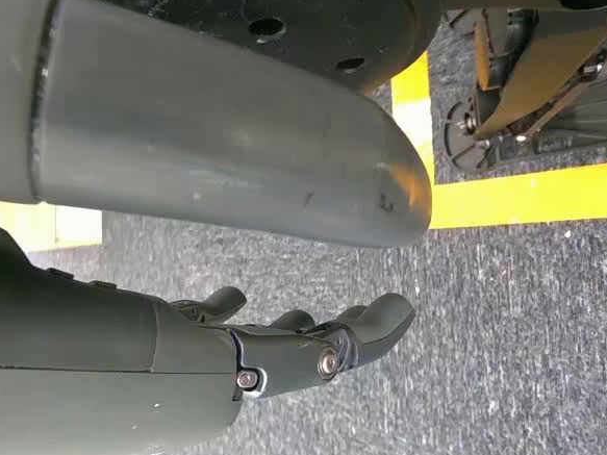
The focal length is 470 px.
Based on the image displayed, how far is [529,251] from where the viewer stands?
0.530m

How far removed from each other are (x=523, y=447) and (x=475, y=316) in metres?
0.148

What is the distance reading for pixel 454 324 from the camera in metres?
0.569

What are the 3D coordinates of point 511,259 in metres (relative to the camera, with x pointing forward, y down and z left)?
(0.539, 0.037, -0.238)

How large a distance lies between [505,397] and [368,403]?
6.87 inches

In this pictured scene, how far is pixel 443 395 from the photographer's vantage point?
1.868 ft

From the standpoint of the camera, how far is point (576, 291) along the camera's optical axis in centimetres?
50.1

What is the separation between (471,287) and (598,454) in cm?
20.5

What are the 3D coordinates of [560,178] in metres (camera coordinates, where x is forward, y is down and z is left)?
(0.523, -0.054, -0.285)

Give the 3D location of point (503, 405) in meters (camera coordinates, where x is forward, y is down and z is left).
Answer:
(0.530, 0.201, -0.225)

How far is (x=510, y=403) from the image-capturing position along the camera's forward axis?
20.74 inches

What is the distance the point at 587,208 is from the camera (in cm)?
50.5

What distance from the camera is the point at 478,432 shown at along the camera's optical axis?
0.543 metres

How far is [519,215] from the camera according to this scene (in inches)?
21.43

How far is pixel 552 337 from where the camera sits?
0.509 m
